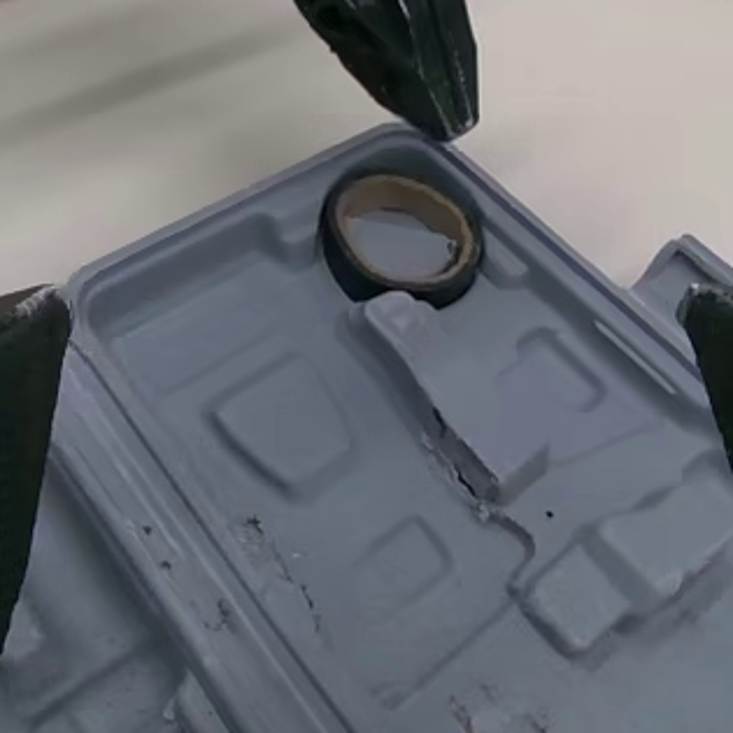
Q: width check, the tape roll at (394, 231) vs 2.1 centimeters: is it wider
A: Yes.
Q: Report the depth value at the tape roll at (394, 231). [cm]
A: 24.5 centimeters.
